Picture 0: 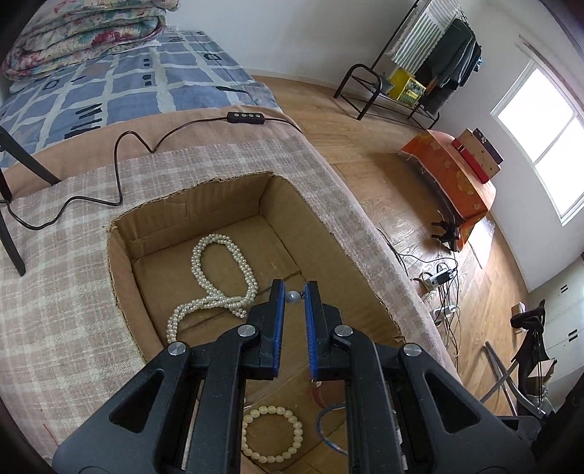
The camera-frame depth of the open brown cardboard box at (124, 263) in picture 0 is 14.1 cm.
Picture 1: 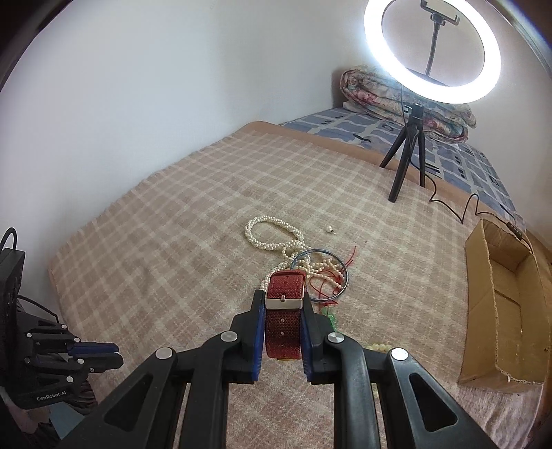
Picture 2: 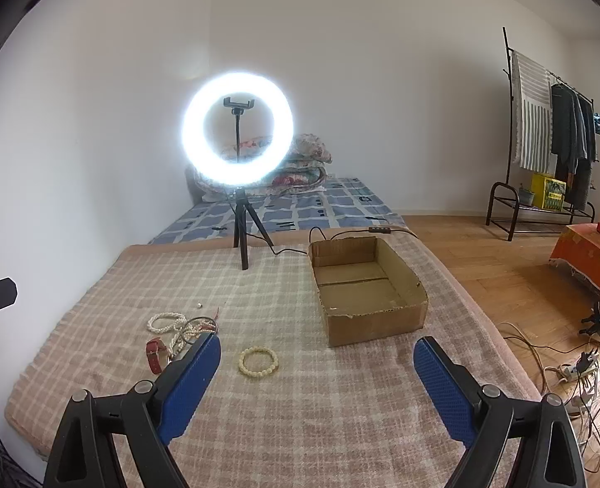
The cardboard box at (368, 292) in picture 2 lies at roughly 48.3 cm from the camera.
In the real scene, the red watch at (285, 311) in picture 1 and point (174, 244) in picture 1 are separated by 24.7 cm, point to point.
